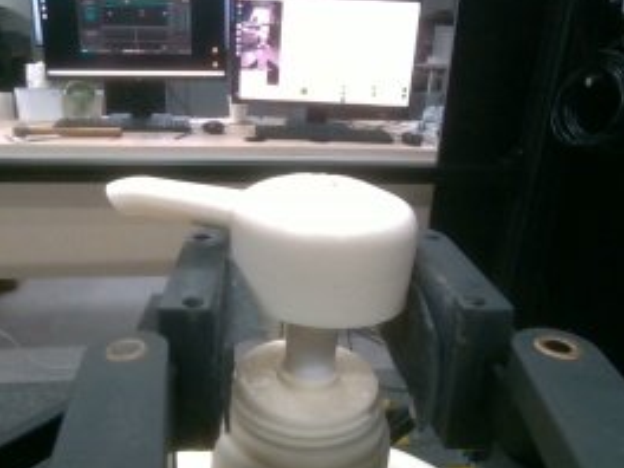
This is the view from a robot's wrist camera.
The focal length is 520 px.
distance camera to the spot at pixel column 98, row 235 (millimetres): 1402
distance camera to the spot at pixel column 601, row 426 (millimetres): 59
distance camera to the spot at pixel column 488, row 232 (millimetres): 1210
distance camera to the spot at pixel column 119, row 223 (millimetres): 1398
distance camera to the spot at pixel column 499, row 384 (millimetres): 76
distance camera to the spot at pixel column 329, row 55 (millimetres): 1643
